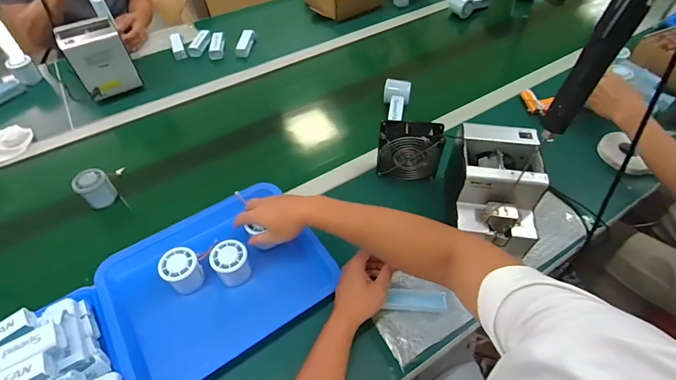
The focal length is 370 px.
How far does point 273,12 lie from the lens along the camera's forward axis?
1225 millimetres

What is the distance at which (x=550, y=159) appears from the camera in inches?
32.49

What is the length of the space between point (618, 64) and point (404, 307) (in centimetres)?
82.6

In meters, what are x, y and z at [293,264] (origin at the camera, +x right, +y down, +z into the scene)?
(-0.076, 0.128, 0.633)

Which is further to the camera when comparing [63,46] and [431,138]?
[63,46]

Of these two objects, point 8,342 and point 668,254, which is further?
point 668,254

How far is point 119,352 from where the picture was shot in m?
0.525

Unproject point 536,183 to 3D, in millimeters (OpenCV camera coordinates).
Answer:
(296, -9, 552)

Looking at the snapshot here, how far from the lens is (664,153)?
65.5 cm

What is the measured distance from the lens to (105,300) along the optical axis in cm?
56.8

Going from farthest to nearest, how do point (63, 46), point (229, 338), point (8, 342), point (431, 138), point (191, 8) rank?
point (191, 8), point (63, 46), point (431, 138), point (229, 338), point (8, 342)

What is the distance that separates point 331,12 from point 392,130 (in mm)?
671

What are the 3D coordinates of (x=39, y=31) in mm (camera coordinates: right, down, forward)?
(-853, -452, 1057)

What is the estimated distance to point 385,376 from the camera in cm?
52.8

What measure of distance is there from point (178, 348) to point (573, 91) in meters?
0.672

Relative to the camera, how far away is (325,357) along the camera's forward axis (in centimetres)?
51.2

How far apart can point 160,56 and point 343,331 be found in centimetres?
90.9

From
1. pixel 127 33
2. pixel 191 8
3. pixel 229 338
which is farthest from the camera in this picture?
pixel 191 8

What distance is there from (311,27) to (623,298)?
3.993 ft

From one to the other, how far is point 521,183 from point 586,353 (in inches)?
13.45

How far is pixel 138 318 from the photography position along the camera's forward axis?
57.3cm

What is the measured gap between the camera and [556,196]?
68.0cm

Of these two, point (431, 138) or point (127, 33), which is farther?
point (127, 33)
